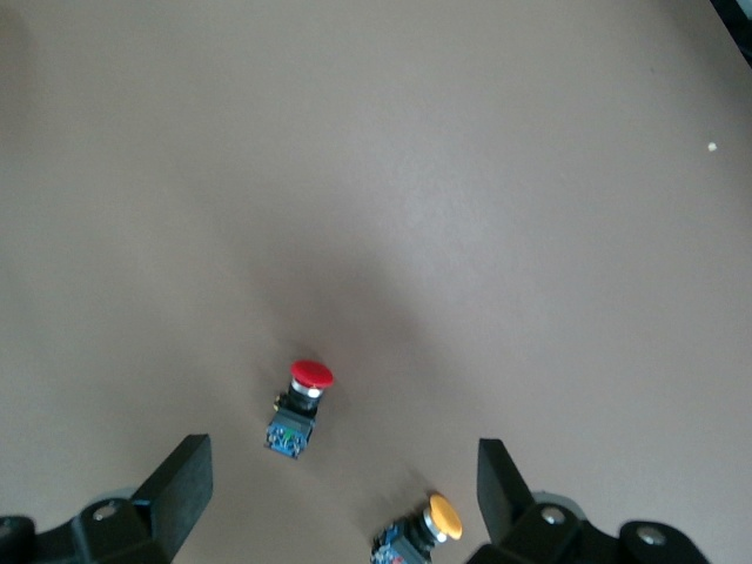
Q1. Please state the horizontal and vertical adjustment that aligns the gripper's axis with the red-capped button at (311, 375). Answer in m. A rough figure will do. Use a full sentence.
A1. The in-plane displacement from the gripper axis to the red-capped button at (311, 375) amounts to 0.04 metres left and 0.04 metres down.

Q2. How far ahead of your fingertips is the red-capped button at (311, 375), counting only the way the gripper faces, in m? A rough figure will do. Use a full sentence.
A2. The forward offset of the red-capped button at (311, 375) from the gripper's fingertips along the gripper's pointing direction is 0.22 metres.

